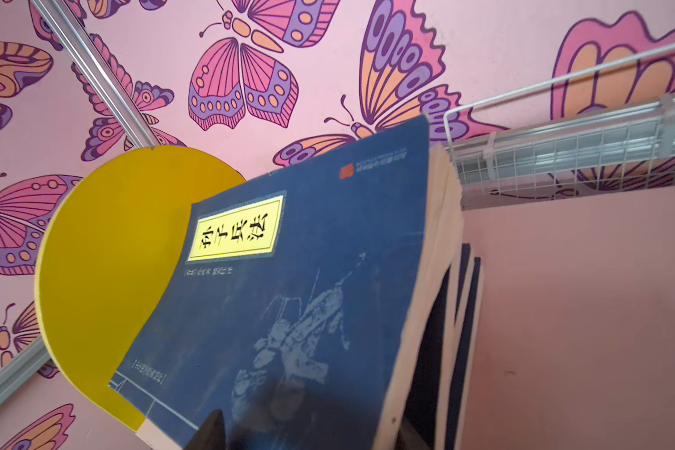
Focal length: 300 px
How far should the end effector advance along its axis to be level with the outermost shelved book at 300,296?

3.8 cm

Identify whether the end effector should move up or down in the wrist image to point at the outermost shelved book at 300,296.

up

